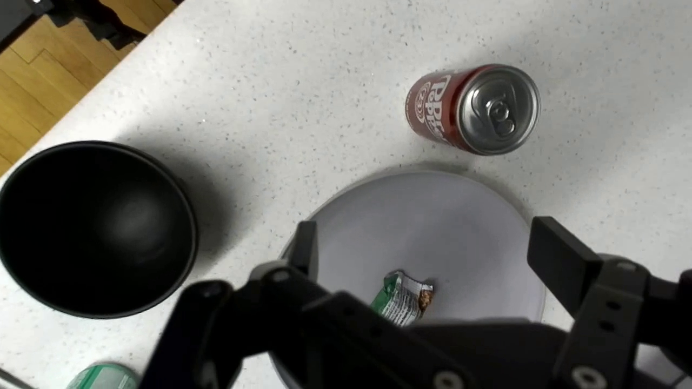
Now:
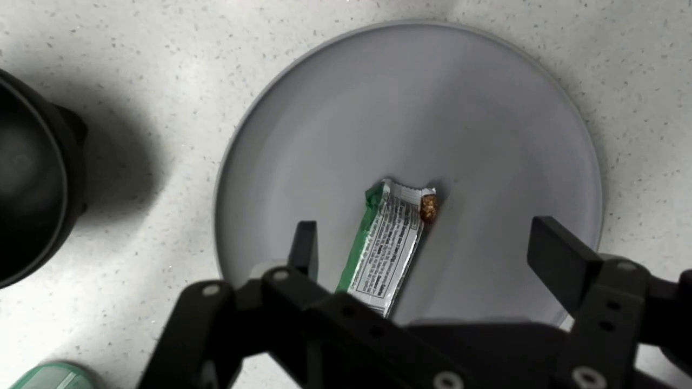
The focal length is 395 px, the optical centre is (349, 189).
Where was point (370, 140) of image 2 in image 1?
[394, 242]
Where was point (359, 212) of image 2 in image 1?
[377, 293]
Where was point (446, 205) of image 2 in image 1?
[436, 298]
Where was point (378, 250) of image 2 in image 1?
hidden
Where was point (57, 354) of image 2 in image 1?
[112, 356]
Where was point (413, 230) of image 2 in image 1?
[412, 316]
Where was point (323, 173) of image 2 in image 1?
[355, 258]
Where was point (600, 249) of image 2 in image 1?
hidden
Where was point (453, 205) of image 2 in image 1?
[441, 297]
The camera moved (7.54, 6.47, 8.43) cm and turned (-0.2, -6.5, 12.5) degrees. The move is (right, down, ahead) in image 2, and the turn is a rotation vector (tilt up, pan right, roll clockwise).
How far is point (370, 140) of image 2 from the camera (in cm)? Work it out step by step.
Same point in image 1: (394, 242)
Lens distortion: small
With the camera's turn undone = (394, 242) rotated by (0.2, 6.5, -12.5) degrees = (450, 226)
Parallax in y = 226 - 140 = 86 px
Pixels from centre = 226 - 189 = 37 px
Depth = (focal length × move down - pixels from centre × move ahead) / parallax = (395 × 6.47 - 37 × 8.43) / 86 = (2555.65 - 311.91) / 86 = 2243.74 / 86 = 26.1 cm
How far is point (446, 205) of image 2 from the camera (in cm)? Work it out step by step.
Same point in image 1: (436, 298)
Lens distortion: small
With the camera's turn undone = (436, 298) rotated by (0.2, 6.5, -12.5) degrees = (506, 273)
Parallax in y = 273 - 205 = 68 px
Pixels from centre = 273 - 189 = 84 px
Depth = (focal length × move down - pixels from centre × move ahead) / parallax = (395 × 6.47 - 84 × 8.43) / 68 = (2555.65 - 708.12) / 68 = 1847.53 / 68 = 27.2 cm
